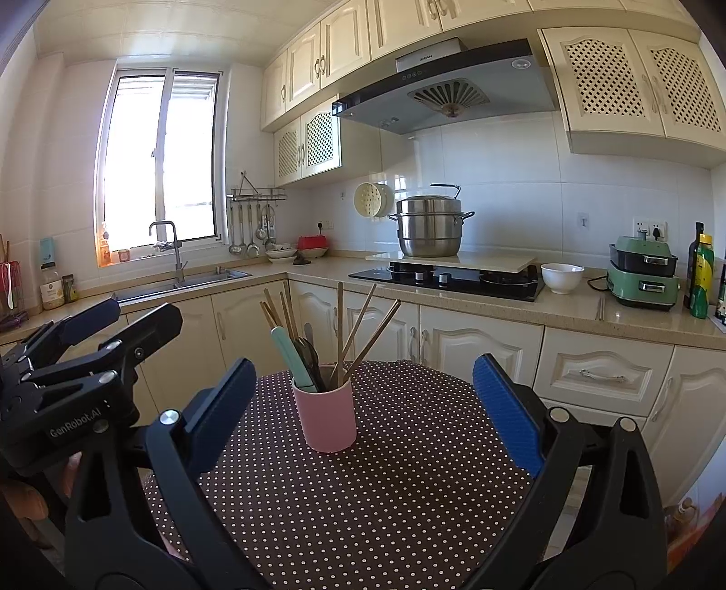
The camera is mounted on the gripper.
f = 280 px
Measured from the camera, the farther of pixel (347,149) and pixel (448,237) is pixel (347,149).
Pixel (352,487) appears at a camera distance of 0.28 meters.
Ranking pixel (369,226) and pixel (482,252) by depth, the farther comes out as pixel (369,226).
